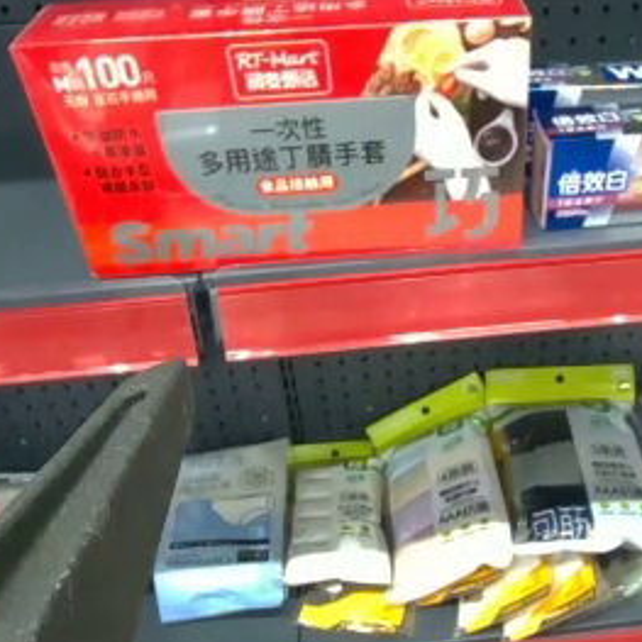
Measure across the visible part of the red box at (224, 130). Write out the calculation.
True size ≈ 22.6 cm
Endpoints: (46, 144), (524, 108)
Apparent size = √((524 − 46)² + (144 − 108)²) = 479 px
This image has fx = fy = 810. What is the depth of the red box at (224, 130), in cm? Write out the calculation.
Depth = focal length × true size ÷ apparent size = 810 × 22.6 ÷ 479 = 38.2 cm
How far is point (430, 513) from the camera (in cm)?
74.5
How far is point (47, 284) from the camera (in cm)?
42.8
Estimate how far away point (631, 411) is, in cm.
82.3
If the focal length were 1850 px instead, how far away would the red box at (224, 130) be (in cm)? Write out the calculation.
Depth = focal length × true size ÷ apparent size = 1850 × 22.6 ÷ 479 = 87.3 cm
